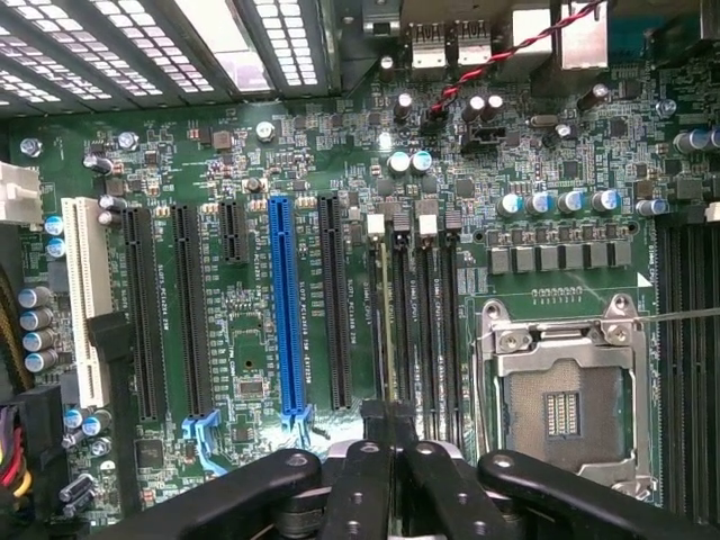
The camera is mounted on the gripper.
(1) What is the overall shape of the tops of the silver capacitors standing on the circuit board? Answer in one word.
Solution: Round
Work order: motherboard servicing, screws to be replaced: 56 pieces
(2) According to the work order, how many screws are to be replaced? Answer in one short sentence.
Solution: The work order lists 56 screws to be replaced.
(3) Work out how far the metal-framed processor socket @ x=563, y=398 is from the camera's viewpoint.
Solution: 7.6 inches
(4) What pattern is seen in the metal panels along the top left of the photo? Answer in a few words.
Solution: Grid of small openings
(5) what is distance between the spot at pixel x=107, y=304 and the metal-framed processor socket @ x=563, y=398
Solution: 8.0 inches
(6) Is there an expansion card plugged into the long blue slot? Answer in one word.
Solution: No
